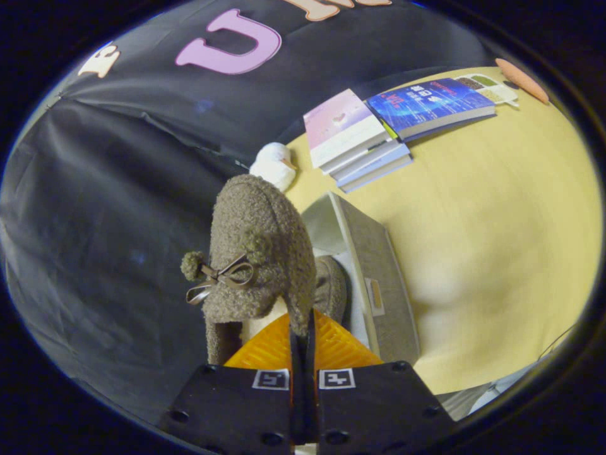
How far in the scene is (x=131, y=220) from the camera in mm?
529

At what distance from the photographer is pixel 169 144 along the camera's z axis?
66.5 centimetres

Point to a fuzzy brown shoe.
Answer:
(259, 253)

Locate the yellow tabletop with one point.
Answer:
(496, 253)

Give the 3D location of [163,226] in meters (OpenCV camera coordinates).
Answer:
(-0.492, -0.009, 0.615)

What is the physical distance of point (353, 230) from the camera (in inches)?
8.10

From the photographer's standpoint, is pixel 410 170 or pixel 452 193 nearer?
pixel 452 193

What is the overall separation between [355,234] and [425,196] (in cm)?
19.4

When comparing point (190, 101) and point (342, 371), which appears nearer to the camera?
point (342, 371)

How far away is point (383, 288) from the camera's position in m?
0.200

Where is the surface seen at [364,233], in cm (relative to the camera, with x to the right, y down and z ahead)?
(7.1, 0.8, 23.1)

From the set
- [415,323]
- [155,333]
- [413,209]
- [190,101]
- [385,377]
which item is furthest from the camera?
[190,101]

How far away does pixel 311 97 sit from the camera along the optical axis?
1.960 feet

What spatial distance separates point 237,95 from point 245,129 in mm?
184

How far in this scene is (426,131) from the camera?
29.1 cm

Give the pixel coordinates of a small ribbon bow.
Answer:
(225, 277)

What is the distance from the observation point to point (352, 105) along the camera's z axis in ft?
1.230

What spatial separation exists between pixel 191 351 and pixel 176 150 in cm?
90.3

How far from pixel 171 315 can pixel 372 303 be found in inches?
27.31

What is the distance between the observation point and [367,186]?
0.391 m
